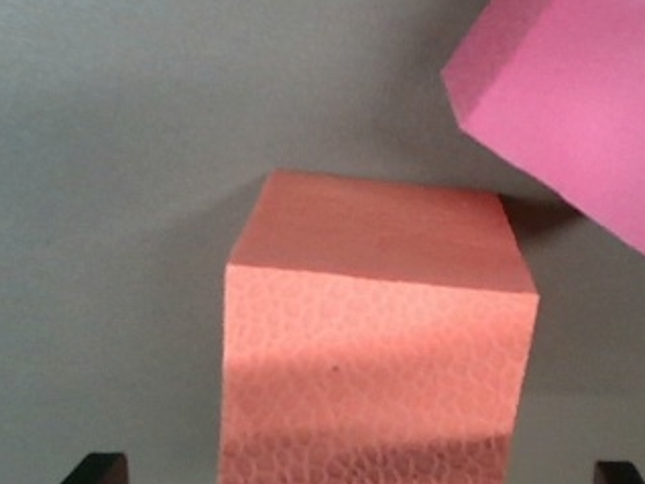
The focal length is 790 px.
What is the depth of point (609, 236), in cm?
21.1
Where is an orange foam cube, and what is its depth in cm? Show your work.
Location: (375, 356)
Opposite edges: (224, 343), (526, 369)
Apparent size = sqrt((526 - 224)**2 + (369 - 343)**2) = 303 px
Real size ~ 5.8 cm
Depth = focal length * real size / apparent size = 790 * 5.8 / 303 = 15.1 cm
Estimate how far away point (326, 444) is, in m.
0.157
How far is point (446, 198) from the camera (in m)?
0.198
